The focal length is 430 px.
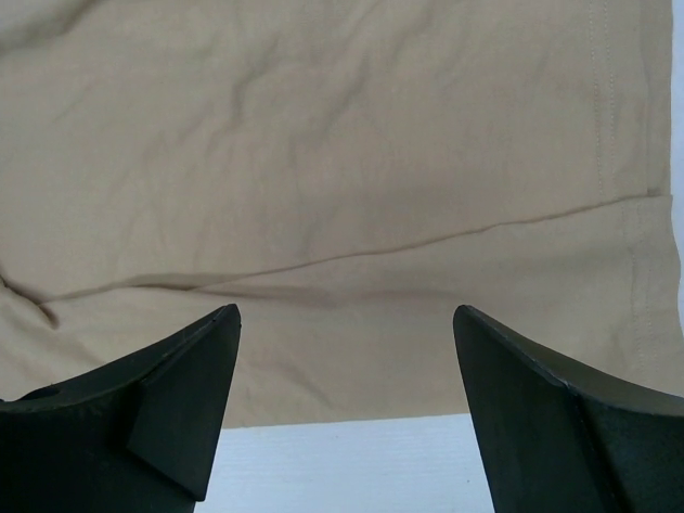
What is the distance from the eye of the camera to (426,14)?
21.3 centimetres

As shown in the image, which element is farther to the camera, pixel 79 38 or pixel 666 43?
pixel 79 38

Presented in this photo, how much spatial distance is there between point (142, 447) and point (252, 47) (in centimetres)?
21.0

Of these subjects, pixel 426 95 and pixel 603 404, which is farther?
pixel 426 95

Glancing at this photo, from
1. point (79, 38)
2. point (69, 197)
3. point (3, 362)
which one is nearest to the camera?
point (79, 38)

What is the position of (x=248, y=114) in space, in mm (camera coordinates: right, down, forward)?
(-51, -78, 237)

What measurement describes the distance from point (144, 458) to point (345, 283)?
174 millimetres

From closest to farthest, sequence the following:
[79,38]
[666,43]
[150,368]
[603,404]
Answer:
1. [603,404]
2. [150,368]
3. [666,43]
4. [79,38]

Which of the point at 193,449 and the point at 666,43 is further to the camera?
the point at 666,43

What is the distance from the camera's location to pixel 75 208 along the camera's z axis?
0.265 metres

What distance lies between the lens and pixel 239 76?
9.17 inches

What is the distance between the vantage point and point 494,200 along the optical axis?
0.747 ft

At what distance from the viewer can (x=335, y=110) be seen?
229 mm

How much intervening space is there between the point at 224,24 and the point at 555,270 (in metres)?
0.222

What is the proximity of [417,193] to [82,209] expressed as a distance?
8.01 inches

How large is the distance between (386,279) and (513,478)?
0.156m

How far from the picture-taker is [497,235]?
0.230m

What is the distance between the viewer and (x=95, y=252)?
26.9 cm

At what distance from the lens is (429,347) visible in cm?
25.1

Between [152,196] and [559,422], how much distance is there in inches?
9.65

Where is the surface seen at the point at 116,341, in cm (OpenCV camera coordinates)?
(-14.8, 5.6, 28.0)

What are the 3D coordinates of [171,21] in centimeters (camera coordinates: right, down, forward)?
(-9.2, -12.7, 23.2)

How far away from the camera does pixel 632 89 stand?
0.675ft
